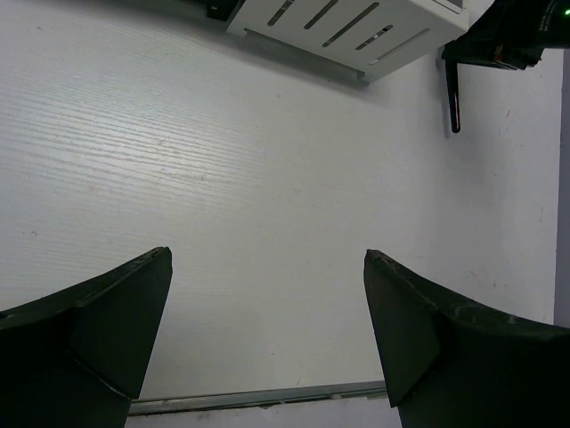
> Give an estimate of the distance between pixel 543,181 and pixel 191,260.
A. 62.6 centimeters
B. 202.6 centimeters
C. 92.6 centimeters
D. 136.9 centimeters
A
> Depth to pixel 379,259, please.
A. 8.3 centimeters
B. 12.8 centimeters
B
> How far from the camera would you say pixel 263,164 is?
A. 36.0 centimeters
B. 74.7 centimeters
A
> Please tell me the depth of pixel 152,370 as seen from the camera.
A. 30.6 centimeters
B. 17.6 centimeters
A
